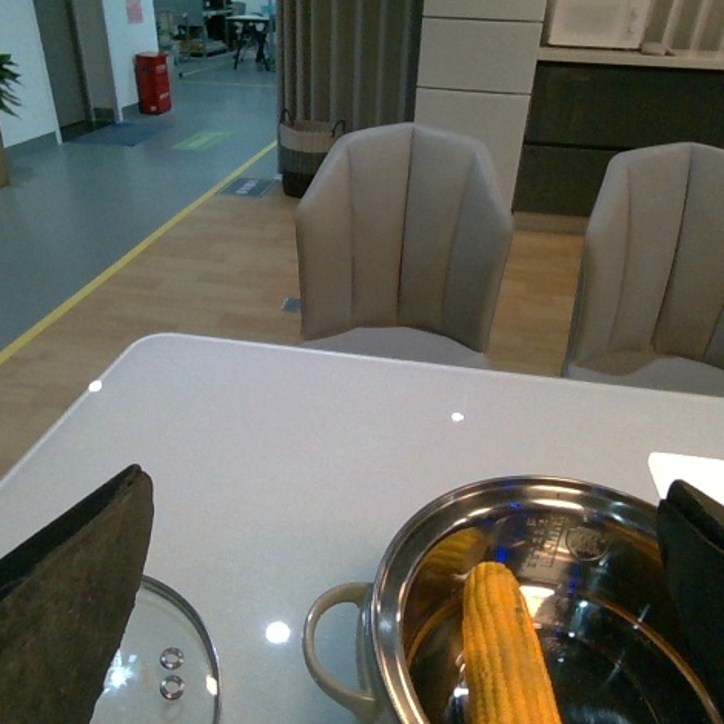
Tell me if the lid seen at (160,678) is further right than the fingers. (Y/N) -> N.
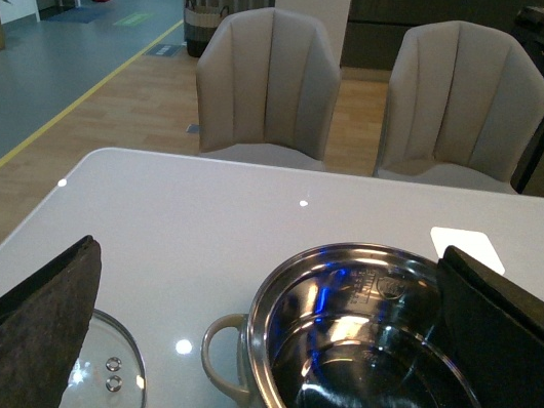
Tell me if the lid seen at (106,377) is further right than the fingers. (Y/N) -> N.
